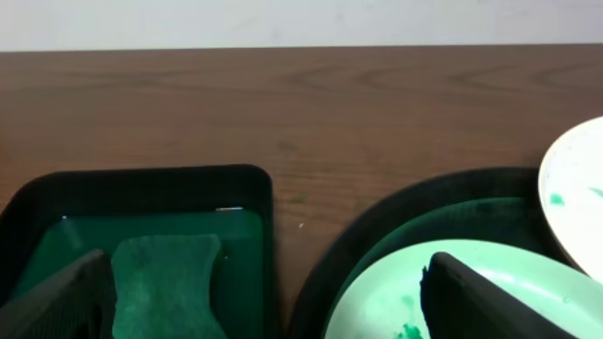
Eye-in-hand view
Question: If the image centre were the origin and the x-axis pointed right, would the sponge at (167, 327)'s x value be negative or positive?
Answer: negative

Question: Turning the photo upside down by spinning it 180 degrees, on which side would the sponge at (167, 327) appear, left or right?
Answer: right

